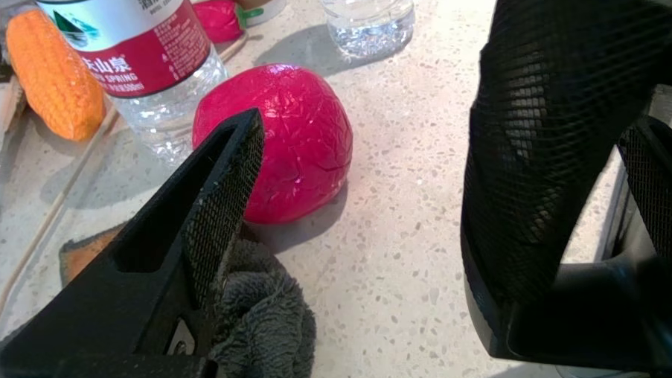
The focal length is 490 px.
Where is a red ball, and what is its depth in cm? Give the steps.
Pixel: (306, 155)
Endpoints: (234, 77), (323, 204)
Size in pixels = sqrt((323 - 234)**2 + (204 - 77)**2) = 155 px
Actual size ~ 7.4 cm
Depth = focal length * actual size / size in pixels = 490 * 7.4 / 155 = 23.4 cm
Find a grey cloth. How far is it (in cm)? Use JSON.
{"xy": [263, 349], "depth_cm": 18.5}
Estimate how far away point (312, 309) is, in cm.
22.4
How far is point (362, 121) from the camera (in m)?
0.305
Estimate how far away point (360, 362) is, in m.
0.205
